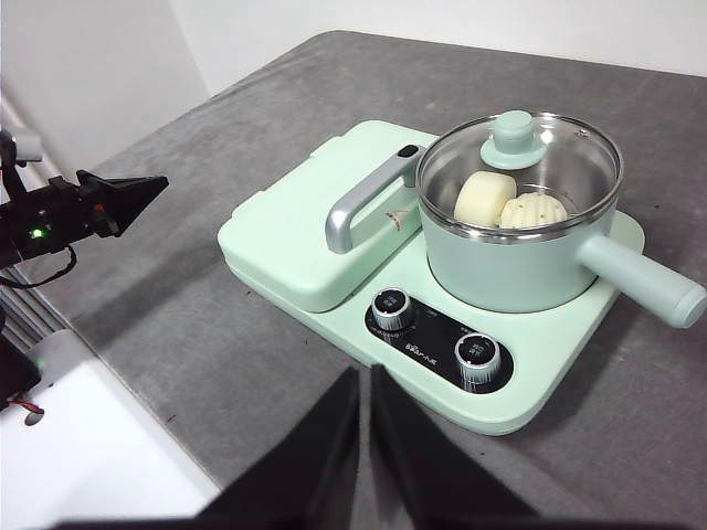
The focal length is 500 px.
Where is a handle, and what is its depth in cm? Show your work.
Pixel: (641, 282)
Opposite edges: (631, 298), (651, 259)
Span in pixels = √((651 - 631)² + (298 - 259)²) = 44 px
Real span ≈ 3.0 cm
Depth = focal length × real span / span in pixels = 500 × 3.0 / 44 = 34.1 cm
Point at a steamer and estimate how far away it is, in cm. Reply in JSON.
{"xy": [519, 236], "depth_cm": 35.2}
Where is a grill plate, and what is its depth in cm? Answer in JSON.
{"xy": [322, 236], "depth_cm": 47.6}
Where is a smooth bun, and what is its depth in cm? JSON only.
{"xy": [485, 198], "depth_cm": 41.7}
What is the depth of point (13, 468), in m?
0.47
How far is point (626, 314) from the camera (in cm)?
45.2
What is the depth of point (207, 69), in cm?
157.4
